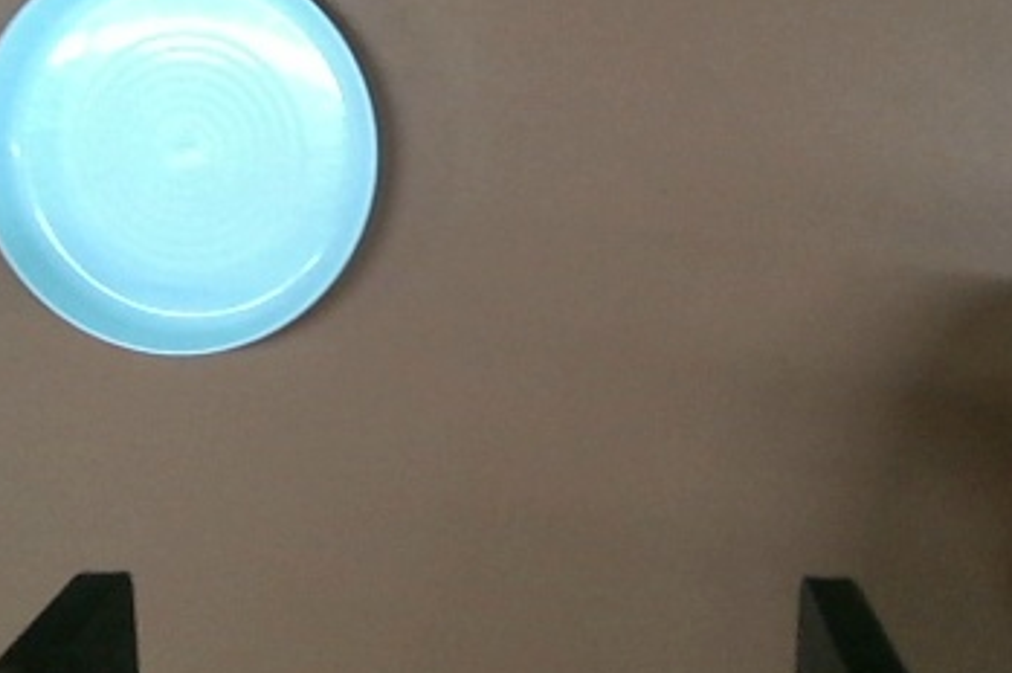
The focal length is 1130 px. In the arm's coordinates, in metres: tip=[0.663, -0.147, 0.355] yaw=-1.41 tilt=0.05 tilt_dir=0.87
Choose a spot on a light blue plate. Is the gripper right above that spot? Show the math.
Light blue plate: at (175, 143)
Going straight down, the gripper lands at: (540, 309)
Error right in the image ≈ -0.165 m
Error up in the image ≈ 0.080 m
Image right, in the arm's axes = (cos(yaw), sin(yaw)) = (cos(-1.41), sin(-1.41)) = (0.160, -0.987)
Image up, in the arm's axes = (-sin(yaw), cos(yaw)) = (0.987, 0.160)
Move = error right · image right + error up · image up = -0.165 · (0.160, -0.987) + 0.080 · (0.987, 0.160) = (0.053, 0.176) m
Target = tip + move = (0.663, -0.147) + (0.053, 0.176) = (0.716, 0.029) m
Length of the move = √(0.053² + 0.176²) = 0.184 m
Lined up (within 0.02 m)? 0.184 ≥ 0.02, so no
